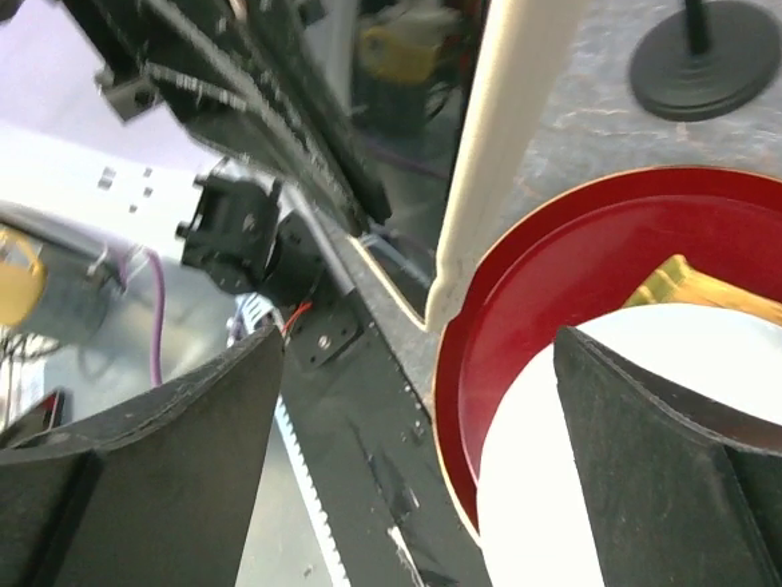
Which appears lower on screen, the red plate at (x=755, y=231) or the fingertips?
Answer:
The fingertips are lower in the 2D image.
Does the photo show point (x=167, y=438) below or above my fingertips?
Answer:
In the photo, point (x=167, y=438) is below the fingertips.
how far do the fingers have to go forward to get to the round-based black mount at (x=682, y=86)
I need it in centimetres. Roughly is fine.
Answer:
29 centimetres along the approach axis.
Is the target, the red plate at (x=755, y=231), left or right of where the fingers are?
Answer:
Looks like right.
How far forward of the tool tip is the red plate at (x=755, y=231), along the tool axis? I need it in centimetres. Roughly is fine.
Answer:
16 centimetres along the approach axis.
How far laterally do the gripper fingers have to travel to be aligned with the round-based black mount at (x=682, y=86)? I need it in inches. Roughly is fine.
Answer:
8 inches to the right, roughly.
